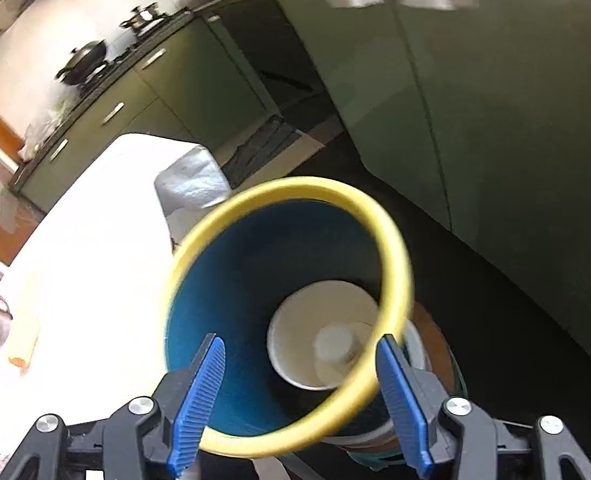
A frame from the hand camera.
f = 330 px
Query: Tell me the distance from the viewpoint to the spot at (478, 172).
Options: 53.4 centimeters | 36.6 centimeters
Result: 53.4 centimeters
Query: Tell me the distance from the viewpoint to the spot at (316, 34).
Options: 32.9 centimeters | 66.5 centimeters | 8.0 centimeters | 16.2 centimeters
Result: 66.5 centimeters
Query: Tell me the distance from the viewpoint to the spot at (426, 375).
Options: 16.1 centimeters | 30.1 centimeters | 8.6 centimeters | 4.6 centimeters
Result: 8.6 centimeters
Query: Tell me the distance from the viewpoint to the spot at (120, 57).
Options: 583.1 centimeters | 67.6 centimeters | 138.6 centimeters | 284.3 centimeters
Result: 138.6 centimeters
